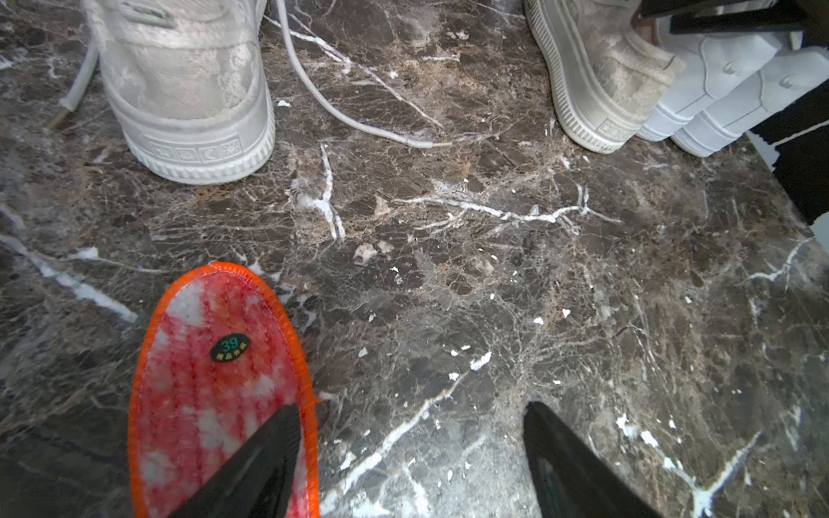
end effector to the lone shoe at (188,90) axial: 86 mm
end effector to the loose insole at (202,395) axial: 31 mm
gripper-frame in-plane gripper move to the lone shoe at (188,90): 99 mm left / 89 mm up
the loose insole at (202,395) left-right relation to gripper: left
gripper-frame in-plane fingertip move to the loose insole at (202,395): 96 mm left / 30 mm down
